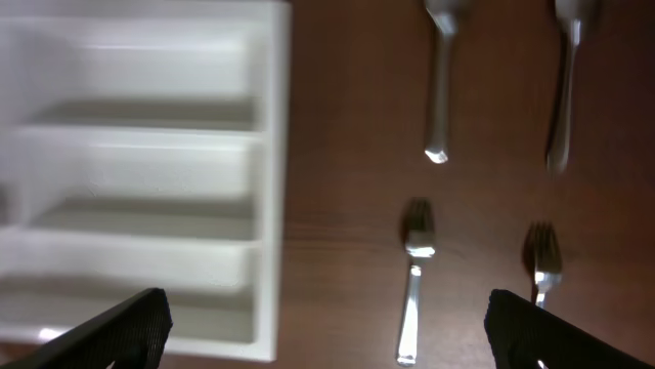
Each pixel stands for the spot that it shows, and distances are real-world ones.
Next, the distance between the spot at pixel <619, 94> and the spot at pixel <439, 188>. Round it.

Approximately 19 centimetres

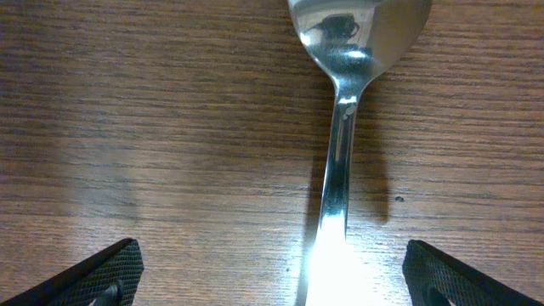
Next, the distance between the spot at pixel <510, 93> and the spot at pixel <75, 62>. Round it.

Approximately 15 centimetres

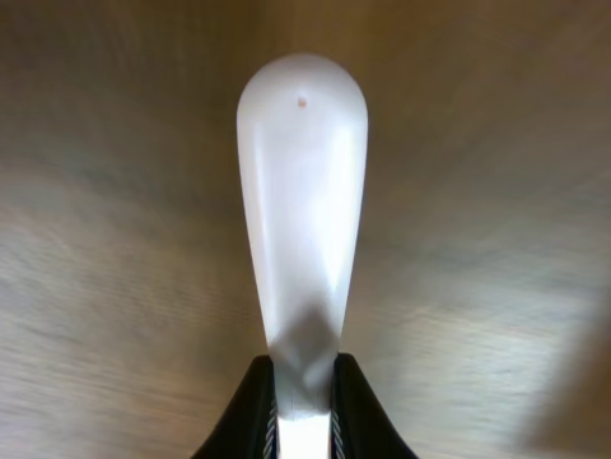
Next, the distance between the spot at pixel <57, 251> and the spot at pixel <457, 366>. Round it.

Approximately 13 centimetres

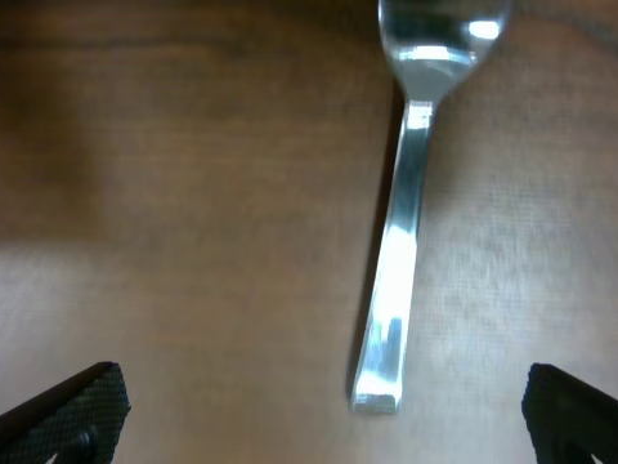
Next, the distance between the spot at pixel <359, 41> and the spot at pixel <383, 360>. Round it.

Approximately 10 centimetres

